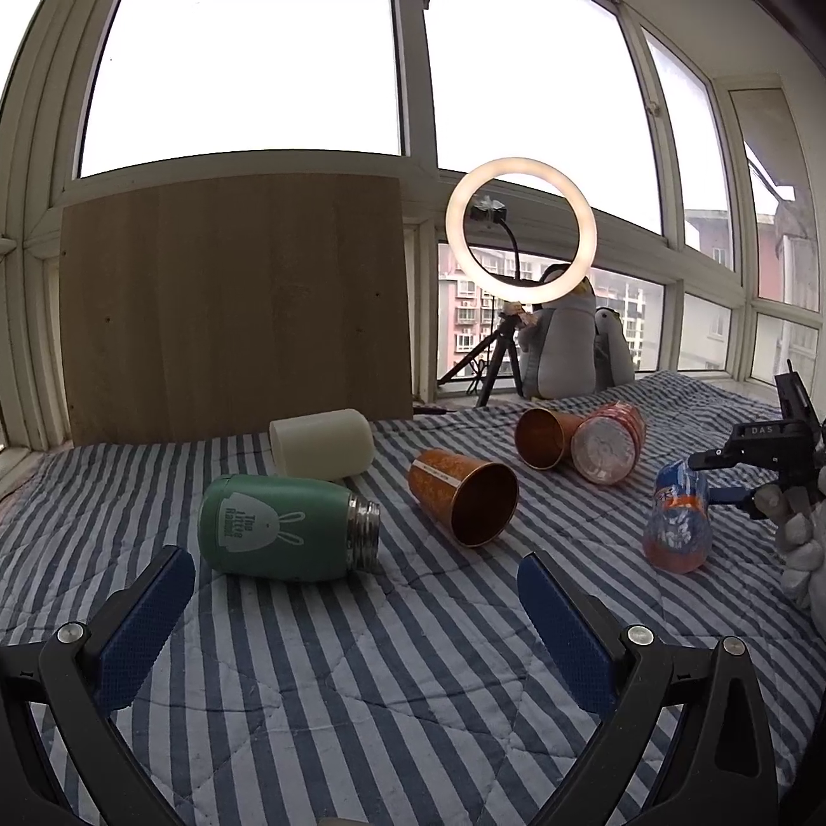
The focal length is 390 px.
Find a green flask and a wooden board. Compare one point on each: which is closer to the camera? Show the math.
Green flask: at (261, 526), depth ≈ 24.4 cm
Wooden board: at (222, 305), depth ≈ 51.5 cm
Depths: 24.4 < 51.5
Closer to the camera: green flask
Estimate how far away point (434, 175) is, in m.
0.576
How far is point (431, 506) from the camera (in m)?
0.319
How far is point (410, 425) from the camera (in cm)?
56.5
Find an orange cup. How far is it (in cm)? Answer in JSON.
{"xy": [469, 506], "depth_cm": 32.6}
